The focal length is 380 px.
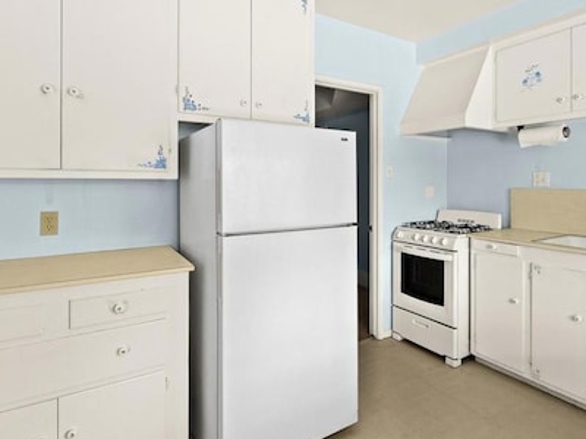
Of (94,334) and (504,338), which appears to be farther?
(504,338)

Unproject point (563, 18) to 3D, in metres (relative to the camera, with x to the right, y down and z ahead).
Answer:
(1.75, -1.31, 2.22)

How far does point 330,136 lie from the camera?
1.85m

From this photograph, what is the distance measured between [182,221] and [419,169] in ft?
7.21

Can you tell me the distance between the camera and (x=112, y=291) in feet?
5.37

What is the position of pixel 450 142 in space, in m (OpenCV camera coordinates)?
(1.53, -0.75, 3.49)

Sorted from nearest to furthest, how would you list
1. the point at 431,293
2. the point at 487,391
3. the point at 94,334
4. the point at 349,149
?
the point at 94,334 < the point at 349,149 < the point at 487,391 < the point at 431,293

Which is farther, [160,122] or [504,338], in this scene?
[504,338]

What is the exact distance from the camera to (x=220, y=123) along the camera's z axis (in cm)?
162

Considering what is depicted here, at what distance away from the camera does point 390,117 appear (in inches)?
125

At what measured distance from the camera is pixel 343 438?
2089mm

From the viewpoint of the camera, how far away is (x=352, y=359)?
205 centimetres

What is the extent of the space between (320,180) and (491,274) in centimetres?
158

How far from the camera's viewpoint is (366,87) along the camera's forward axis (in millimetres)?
3009

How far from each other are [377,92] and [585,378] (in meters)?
2.39

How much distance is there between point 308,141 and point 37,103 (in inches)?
47.5

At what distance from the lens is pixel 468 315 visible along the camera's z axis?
280 cm

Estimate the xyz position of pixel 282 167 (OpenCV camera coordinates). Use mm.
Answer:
(-45, -249, 1740)

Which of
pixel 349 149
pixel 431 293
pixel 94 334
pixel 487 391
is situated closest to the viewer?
pixel 94 334

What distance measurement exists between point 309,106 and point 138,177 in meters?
1.09

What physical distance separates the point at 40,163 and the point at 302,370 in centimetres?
152

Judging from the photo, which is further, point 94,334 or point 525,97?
point 525,97

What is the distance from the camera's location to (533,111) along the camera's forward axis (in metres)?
2.46
